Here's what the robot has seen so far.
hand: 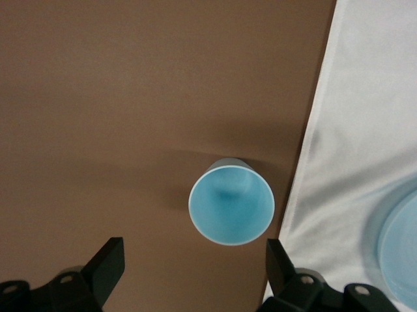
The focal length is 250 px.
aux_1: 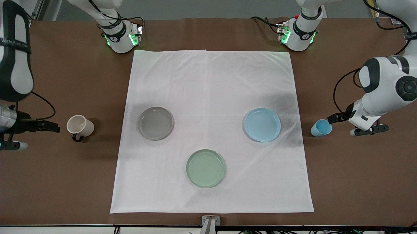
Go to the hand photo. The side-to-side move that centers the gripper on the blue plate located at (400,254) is twenty-five centimetres right.
